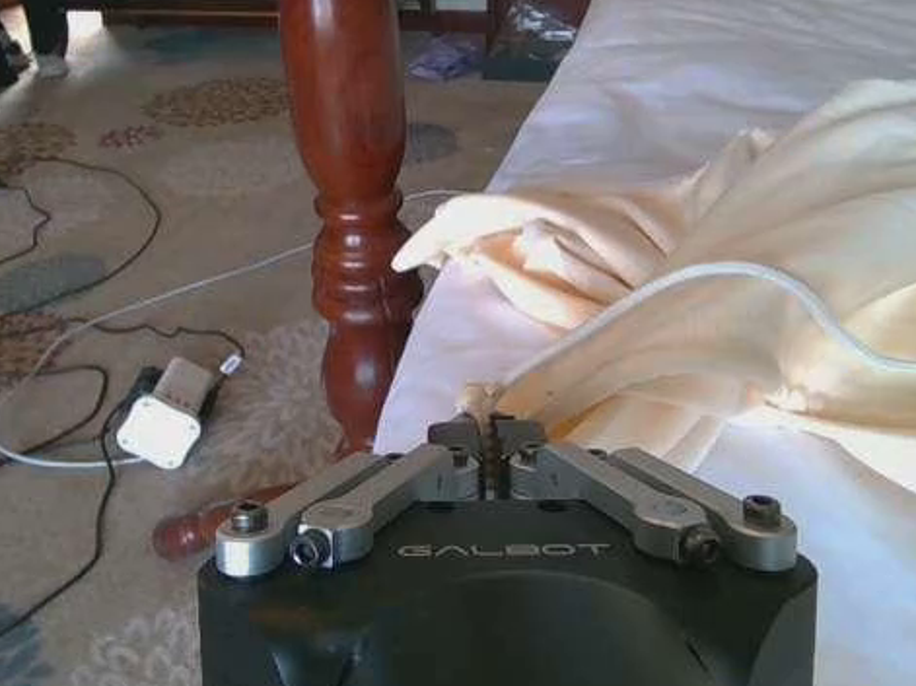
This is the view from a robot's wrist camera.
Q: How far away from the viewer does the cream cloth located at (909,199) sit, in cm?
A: Along the camera's viewing axis, the cream cloth located at (909,199) is 26.8 centimetres out.
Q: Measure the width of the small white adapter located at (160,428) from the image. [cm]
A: The small white adapter located at (160,428) measures 9.4 centimetres across.
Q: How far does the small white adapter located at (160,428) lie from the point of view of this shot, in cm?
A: The distance between the lens and the small white adapter located at (160,428) is 110.9 centimetres.
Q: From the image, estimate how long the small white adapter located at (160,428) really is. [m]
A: The longest measurement of the small white adapter located at (160,428) is around 0.169 metres.
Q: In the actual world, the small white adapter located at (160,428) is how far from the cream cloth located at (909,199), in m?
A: Measured point to point, the small white adapter located at (160,428) and the cream cloth located at (909,199) are 1.051 metres apart.
